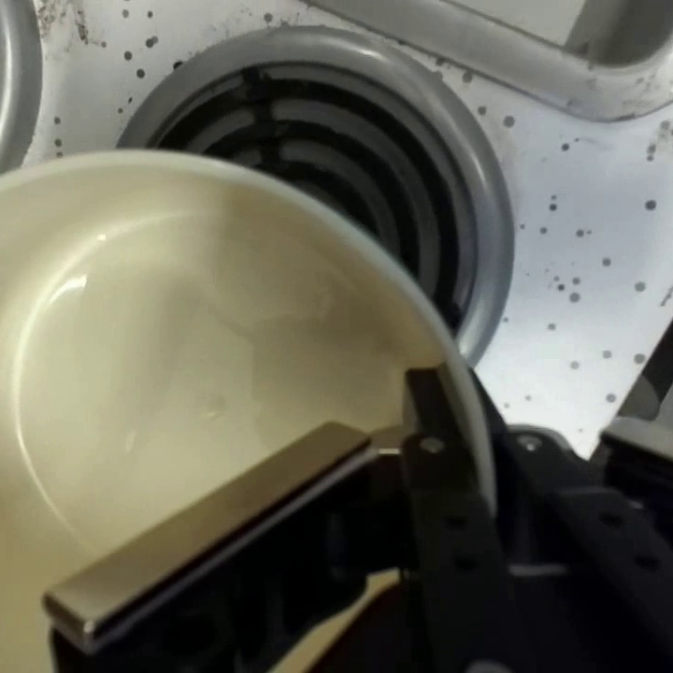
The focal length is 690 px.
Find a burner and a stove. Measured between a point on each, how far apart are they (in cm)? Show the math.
Burner: at (344, 150), depth ≈ 19.7 cm
Stove: at (93, 103), depth ≈ 22.6 cm
Offset in the image plane ≈ 8.6 cm
Depth offset = 22.6 - 19.7 = 2.9 cm
Total distance = √(offset in the image plane² + depth offset²) = √(8.6² + 2.9²) = 9.1 cm
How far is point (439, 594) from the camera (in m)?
0.081
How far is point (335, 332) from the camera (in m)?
0.174
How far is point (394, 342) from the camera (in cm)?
16.9
